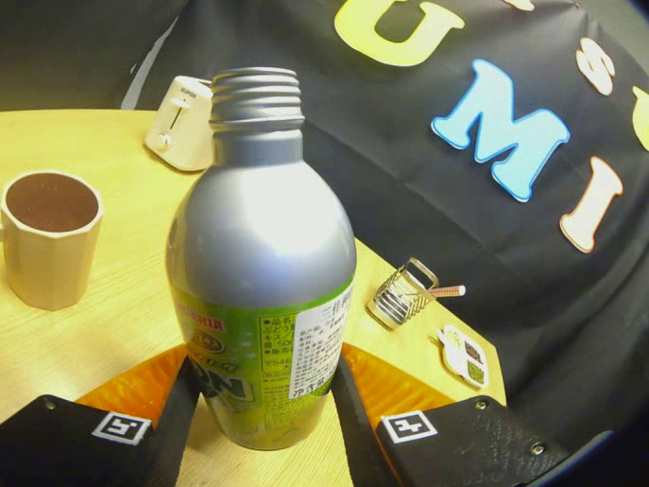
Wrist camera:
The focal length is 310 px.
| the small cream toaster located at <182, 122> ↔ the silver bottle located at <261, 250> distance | 50.0 centimetres |
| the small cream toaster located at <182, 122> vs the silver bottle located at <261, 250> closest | the silver bottle |
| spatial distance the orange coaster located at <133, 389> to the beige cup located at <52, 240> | 15.0 centimetres |
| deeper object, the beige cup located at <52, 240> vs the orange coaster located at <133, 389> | the beige cup |
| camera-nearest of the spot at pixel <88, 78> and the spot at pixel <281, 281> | the spot at pixel <281, 281> |
